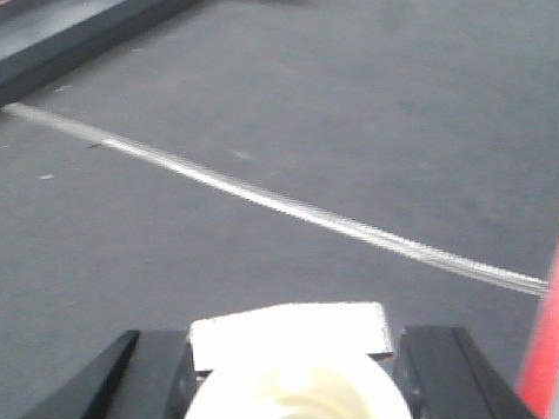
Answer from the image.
Input: Could you estimate how far the black rail seen at 52,38 is from the camera? Answer in inches. Tell me briefly.
Output: About 39.0 inches from the camera.
Input: i need the depth for the spot at 314,203
Answer in inches. Tell me briefly.
Output: The camera is 29.7 inches from the spot at 314,203.
Input: Compare the depth of the conveyor seen at 334,97 and the valve seen at 297,414. Which is farther? Tell me briefly.
Output: The conveyor.
Input: whether the spot at 311,93 is farther from the viewer than the spot at 87,296
Reply YES or NO.
Output: YES
Input: What's the depth to the spot at 228,201? Answer in inches. Tell me briefly.
Output: 30.2 inches, roughly.
Input: What distance separates the spot at 214,217 from the camera? Answer in inches. Tell me briefly.
Output: The camera is 29.3 inches from the spot at 214,217.
